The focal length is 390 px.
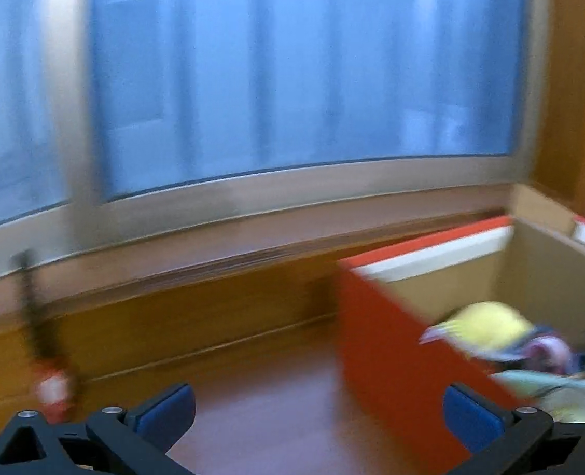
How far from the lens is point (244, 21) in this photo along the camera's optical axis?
395mm

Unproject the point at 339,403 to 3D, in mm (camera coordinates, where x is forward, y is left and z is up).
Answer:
(312, -40, -143)

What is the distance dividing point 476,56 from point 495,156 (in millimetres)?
175

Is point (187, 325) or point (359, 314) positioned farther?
point (187, 325)

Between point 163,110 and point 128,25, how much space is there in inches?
4.32

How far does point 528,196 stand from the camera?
16.38 inches

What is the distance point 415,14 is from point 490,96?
19.6 centimetres

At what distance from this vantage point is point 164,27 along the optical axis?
1.191 ft

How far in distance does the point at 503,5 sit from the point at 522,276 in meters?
0.454

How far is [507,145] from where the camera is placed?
1.992ft

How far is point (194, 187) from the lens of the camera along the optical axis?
16.64 inches

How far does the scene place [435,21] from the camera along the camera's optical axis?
475 millimetres

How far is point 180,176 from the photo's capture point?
17.03 inches

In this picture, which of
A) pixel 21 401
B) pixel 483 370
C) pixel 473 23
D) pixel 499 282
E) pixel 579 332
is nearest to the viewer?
pixel 483 370

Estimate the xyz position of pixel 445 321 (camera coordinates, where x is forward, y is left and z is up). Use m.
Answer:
(0.405, -0.171, -0.091)

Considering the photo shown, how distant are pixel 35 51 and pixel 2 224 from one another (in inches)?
7.96

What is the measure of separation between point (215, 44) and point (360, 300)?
31.8 centimetres

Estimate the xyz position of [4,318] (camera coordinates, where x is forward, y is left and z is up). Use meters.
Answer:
(0.284, 0.271, -0.062)

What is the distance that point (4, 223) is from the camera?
0.373 meters

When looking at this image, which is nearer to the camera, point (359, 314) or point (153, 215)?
point (359, 314)

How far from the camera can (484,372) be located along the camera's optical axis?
189 mm

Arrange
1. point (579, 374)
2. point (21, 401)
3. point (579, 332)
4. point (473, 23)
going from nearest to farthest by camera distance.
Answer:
point (579, 374)
point (21, 401)
point (579, 332)
point (473, 23)

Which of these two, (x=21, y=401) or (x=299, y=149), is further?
(x=299, y=149)
